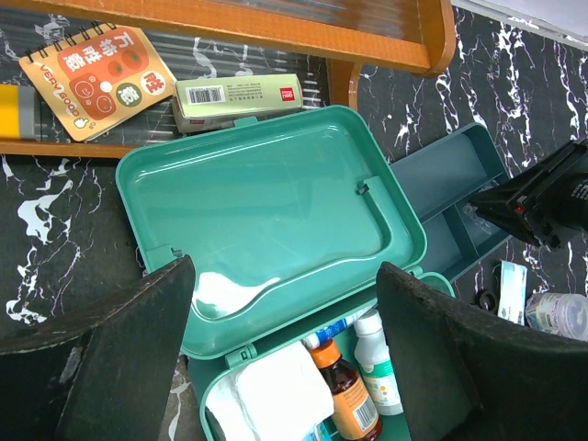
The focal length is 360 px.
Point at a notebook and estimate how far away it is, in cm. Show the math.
Location: (96, 77)
Edges: (47, 102), (151, 45)
Size in the image = √((151 - 47)² + (102 - 45)²) = 119 px
Real size ≈ 10.5 cm
Distance from the camera = focal length · real size / size in the image = 360 · 10.5 / 119 = 31.8 cm
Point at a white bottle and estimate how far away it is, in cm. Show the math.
Location: (372, 356)
Edges: (362, 316), (386, 414)
Size in the image = √((386 - 362)² + (414 - 316)²) = 101 px
Real size ≈ 9.8 cm
Distance from the camera = focal length · real size / size in the image = 360 · 9.8 / 101 = 34.9 cm
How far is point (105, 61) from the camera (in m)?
0.318
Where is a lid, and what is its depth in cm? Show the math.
Location: (287, 209)
Edges: (146, 266), (386, 163)
Size in the image = √((386 - 146)² + (266 - 163)²) = 261 px
Real size ≈ 21.5 cm
Distance from the camera = focal length · real size / size in the image = 360 · 21.5 / 261 = 29.7 cm
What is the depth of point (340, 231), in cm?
30.5
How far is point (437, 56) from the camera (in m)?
0.265
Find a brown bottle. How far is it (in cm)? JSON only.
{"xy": [356, 418], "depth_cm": 33.3}
